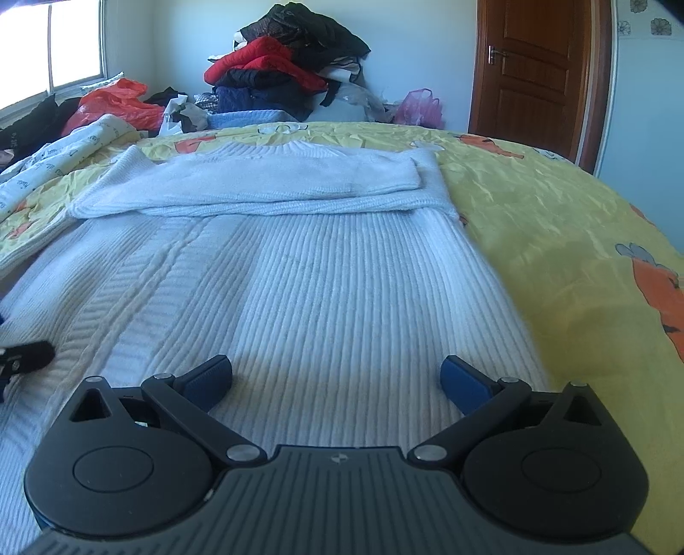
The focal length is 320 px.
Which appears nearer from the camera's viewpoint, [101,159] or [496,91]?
[101,159]

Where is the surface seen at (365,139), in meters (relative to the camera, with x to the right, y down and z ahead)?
(0.045, -0.241, 0.483)

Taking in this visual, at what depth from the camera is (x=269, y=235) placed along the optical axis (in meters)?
0.24

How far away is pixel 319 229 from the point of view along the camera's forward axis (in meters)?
0.24

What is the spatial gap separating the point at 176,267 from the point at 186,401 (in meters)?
0.15

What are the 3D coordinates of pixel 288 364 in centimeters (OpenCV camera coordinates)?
(-2.3, 3.6, 14.4)

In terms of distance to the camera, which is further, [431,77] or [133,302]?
[431,77]

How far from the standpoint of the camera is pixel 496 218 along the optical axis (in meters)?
0.27

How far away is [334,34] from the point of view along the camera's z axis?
1.55 metres

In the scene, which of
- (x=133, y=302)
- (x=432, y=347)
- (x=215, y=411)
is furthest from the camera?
(x=133, y=302)

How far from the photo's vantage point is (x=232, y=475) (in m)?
0.05

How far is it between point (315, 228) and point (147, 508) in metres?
0.23

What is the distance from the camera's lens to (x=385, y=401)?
129 millimetres

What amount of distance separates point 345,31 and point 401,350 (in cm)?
225.1

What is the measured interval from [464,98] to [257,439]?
7.704 feet

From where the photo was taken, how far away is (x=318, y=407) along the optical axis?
12.7 centimetres

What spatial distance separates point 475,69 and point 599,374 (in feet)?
7.51

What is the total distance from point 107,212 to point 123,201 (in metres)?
0.02

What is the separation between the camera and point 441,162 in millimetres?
404

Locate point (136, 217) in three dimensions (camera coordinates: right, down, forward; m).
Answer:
(-0.205, -0.070, 0.272)

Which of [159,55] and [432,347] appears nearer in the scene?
[432,347]

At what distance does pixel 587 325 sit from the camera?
0.16m

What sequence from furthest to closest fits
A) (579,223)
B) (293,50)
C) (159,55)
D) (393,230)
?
(159,55) → (293,50) → (579,223) → (393,230)
